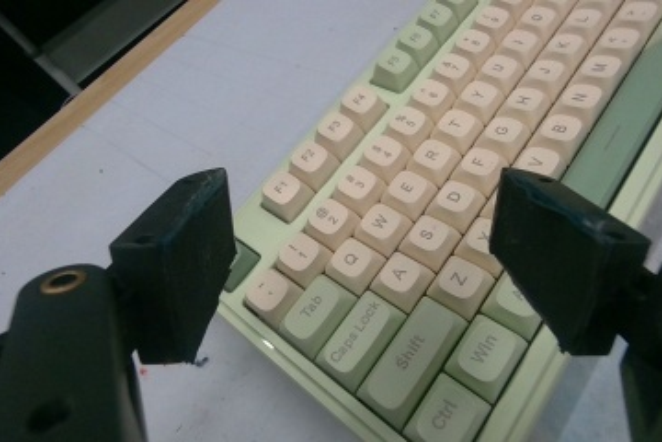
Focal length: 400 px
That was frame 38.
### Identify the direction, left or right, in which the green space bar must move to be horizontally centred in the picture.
Left

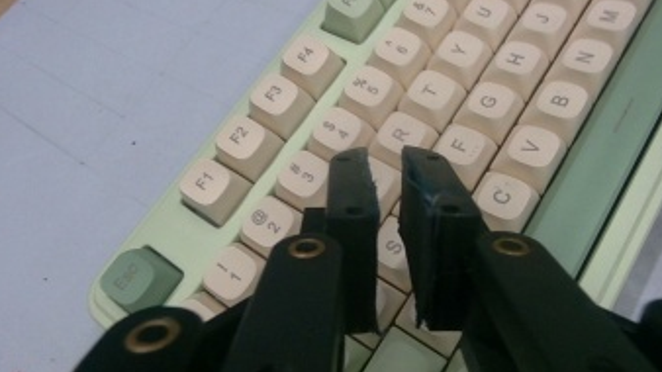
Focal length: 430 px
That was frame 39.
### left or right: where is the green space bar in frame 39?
Right

